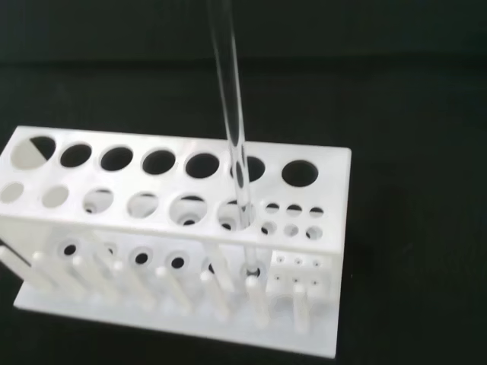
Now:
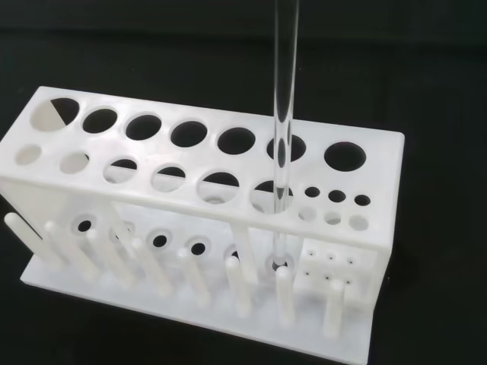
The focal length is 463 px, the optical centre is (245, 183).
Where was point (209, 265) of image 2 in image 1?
[188, 278]
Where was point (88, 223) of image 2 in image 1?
[73, 247]
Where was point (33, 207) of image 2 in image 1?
[20, 238]
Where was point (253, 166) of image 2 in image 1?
[219, 187]
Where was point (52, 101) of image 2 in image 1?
[30, 139]
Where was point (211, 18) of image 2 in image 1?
[174, 39]
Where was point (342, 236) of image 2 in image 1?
[300, 245]
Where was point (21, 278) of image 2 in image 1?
[15, 304]
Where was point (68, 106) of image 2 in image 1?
[45, 142]
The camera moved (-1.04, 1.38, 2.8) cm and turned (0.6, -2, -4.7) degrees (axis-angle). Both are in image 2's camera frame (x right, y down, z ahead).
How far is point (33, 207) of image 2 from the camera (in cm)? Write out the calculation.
Same point in image 1: (20, 238)
Lens distortion: small
Without the rotation = (20, 238) rotated by (-0.6, 2, 4.7) degrees = (36, 224)
Shift in y = 224 - 207 = 17 px
Pixels from centre = 224 - 183 = 41 px
Depth = (focal length * move down - pixels from centre * move ahead) / shift = (463 * 1.38 - 41 * 2.8) / 17 = (638.94 - 114.8) / 17 = 524.14 / 17 = 30.8 cm
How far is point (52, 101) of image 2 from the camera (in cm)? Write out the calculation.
Same point in image 1: (30, 139)
Lens distortion: small
Without the rotation = (30, 139) rotated by (-0.6, 2, 4.7) degrees = (54, 128)
Shift in y = 128 - 101 = 27 px
Pixels from centre = 128 - 183 = -55 px
Depth = (focal length * move down - pixels from centre * move ahead) / shift = (463 * 1.38 - (-55) * 2.8) / 27 = (638.94 - (-154)) / 27 = 792.94 / 27 = 29.4 cm
